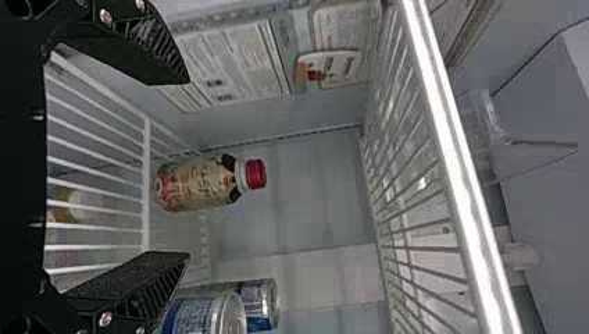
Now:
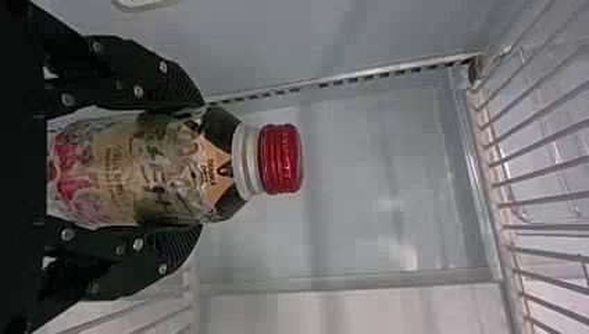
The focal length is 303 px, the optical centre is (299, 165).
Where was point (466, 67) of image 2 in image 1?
[357, 129]
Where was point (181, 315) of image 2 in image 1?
[201, 270]
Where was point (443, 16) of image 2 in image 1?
[335, 110]
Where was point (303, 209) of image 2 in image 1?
[271, 209]
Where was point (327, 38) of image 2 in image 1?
[280, 119]
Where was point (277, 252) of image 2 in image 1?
[256, 235]
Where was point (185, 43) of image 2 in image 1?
[209, 123]
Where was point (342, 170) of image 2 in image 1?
[294, 186]
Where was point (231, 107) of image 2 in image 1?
[227, 150]
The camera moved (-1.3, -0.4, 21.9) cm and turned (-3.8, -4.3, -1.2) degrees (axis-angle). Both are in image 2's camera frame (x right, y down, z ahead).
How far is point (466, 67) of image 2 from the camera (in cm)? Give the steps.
Match in image 1: (357, 129)
Lens distortion: small
Without the rotation = (357, 129) rotated by (3.8, 4.3, 1.2) degrees = (383, 109)
Shift in x = 383 - 466 = -83 px
Pixels from centre = 383 - 299 = 84 px
Depth = (focal length * move right - pixels from centre * move ahead) / shift = (303 * (-1.3) - 84 * 21.9) / (-83) = (-393.9 - 1839.6) / (-83) = -2233.5 / (-83) = 26.9 cm
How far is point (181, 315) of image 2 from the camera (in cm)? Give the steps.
Match in image 1: (201, 270)
Lens distortion: small
Without the rotation = (201, 270) rotated by (3.8, 4.3, 1.2) degrees = (225, 244)
Shift in y = 244 - 315 = -71 px
Pixels from centre = 244 - 165 = 79 px
Depth = (focal length * move down - pixels from centre * move ahead) / shift = (303 * (-0.4) - 79 * 21.9) / (-71) = (-121.2 - 1730.1) / (-71) = -1851.3 / (-71) = 26.1 cm
